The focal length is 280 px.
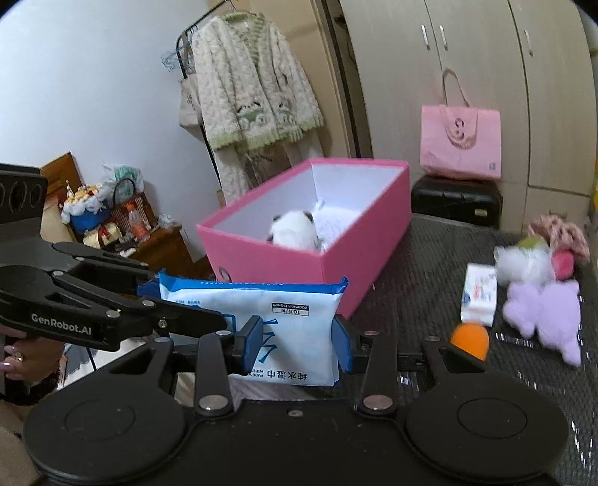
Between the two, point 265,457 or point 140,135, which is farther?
point 140,135

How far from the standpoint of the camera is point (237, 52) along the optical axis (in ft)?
2.919

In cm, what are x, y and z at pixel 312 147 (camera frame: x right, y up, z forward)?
(9.2, 57.1, 134.7)

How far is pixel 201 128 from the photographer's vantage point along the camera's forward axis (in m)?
1.524

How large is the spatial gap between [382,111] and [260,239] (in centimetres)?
90.7

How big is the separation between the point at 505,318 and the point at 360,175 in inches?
13.72

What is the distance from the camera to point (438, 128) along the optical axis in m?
0.850

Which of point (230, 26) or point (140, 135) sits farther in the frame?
point (140, 135)

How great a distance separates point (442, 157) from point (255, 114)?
74.8cm

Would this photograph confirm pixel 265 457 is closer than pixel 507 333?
Yes

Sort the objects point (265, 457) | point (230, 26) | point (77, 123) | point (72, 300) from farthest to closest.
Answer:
point (77, 123), point (230, 26), point (72, 300), point (265, 457)

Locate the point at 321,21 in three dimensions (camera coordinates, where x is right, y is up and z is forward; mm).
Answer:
(130, 1139, 972)

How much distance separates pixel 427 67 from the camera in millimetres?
799

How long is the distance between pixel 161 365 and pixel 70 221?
4.408ft

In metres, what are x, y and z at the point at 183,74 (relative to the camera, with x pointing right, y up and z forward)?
(-0.644, 1.070, 1.267)

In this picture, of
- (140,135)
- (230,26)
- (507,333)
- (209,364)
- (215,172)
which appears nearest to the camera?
(209,364)

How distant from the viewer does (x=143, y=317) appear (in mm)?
120

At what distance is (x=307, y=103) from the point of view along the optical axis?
1137mm

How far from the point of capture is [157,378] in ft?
0.206

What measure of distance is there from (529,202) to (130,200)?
72.83 inches

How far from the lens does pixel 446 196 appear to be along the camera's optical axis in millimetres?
866

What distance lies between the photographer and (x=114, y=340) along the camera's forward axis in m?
0.106

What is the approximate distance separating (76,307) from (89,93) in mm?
1561
